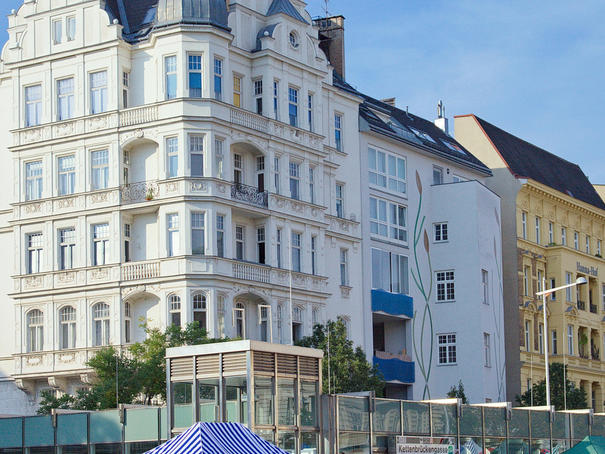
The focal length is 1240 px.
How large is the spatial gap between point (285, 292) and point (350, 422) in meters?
19.4

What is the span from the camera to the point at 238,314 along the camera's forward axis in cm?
4698

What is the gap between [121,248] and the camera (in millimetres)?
46250

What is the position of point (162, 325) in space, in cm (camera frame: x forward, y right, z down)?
(4466, -505, 356)

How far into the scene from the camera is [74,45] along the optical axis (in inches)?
1900

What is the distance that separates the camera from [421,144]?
6042 cm

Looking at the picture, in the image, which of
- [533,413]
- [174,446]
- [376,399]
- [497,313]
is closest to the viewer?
[174,446]

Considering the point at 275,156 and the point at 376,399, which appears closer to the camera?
the point at 376,399

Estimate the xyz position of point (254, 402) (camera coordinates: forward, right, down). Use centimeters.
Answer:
(2660, -103, 376)

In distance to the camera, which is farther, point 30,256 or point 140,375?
point 30,256

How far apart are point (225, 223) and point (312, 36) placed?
36.1ft

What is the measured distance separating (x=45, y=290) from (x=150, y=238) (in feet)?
15.1

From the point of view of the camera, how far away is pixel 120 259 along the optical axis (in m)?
46.1

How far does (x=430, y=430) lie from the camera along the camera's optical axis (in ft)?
108

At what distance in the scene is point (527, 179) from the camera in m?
68.2

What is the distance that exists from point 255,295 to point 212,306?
10.1 feet

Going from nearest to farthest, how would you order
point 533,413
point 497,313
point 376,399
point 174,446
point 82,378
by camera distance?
point 174,446
point 376,399
point 533,413
point 82,378
point 497,313

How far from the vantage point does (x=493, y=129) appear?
7267 cm

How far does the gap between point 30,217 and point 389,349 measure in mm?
18549

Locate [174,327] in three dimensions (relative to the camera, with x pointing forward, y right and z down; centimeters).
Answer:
(4159, -429, 336)

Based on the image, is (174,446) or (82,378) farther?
(82,378)

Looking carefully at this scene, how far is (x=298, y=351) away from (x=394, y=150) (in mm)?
32074

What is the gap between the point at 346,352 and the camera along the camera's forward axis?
149 ft
